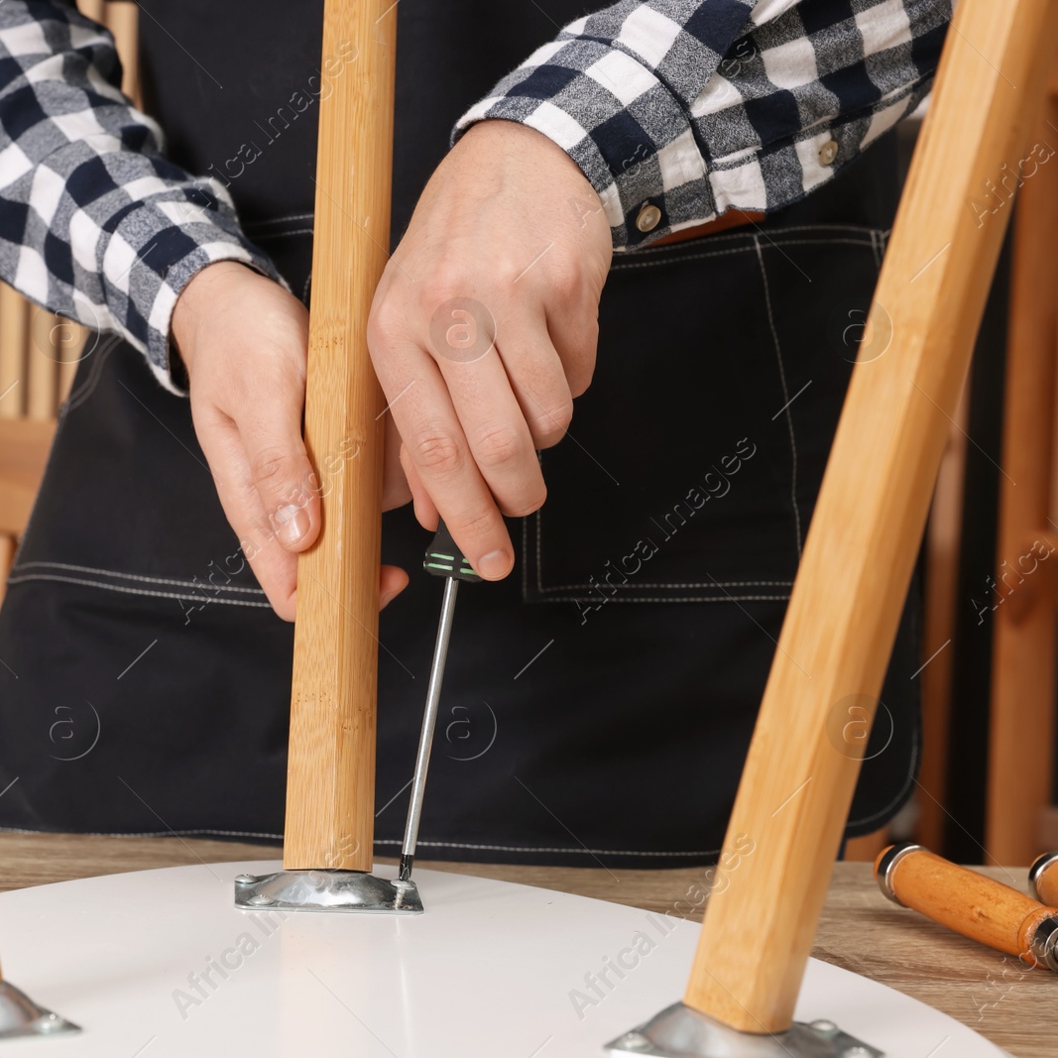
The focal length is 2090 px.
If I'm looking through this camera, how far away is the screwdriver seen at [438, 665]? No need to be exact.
About 26 in from the camera.
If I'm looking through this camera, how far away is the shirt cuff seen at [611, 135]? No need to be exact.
About 27 in from the camera.
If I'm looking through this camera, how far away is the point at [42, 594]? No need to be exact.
About 38 in from the camera.
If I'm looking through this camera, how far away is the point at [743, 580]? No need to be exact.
About 35 in from the camera.
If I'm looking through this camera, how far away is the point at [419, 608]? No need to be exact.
About 34 in from the camera.
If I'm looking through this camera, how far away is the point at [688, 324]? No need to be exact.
About 34 in from the camera.
